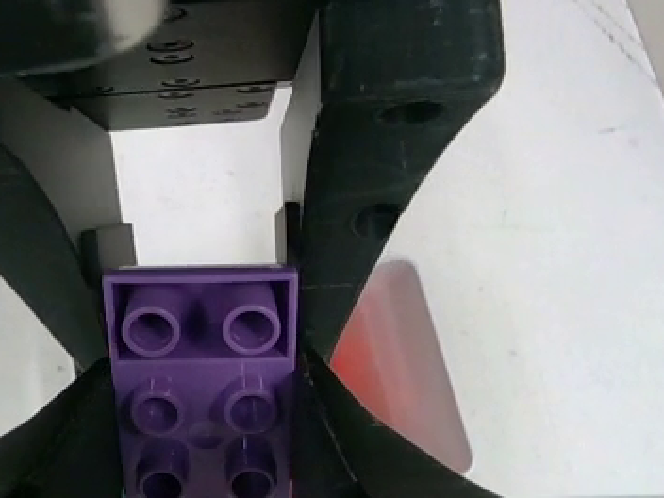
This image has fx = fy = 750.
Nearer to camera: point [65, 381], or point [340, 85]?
point [340, 85]

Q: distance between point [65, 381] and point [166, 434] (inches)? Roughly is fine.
11 in

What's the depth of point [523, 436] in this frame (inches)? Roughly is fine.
18 in

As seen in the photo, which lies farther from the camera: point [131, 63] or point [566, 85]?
point [566, 85]

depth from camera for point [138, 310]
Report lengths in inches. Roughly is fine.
5 in

